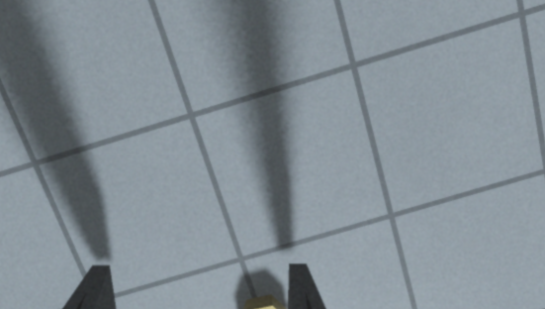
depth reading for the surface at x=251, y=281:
137 millimeters
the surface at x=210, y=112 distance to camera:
125 millimeters
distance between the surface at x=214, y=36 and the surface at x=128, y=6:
17 millimeters
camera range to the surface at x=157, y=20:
119 millimeters
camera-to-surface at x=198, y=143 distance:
126 millimeters
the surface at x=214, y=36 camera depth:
120 millimeters
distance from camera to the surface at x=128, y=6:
118 millimeters
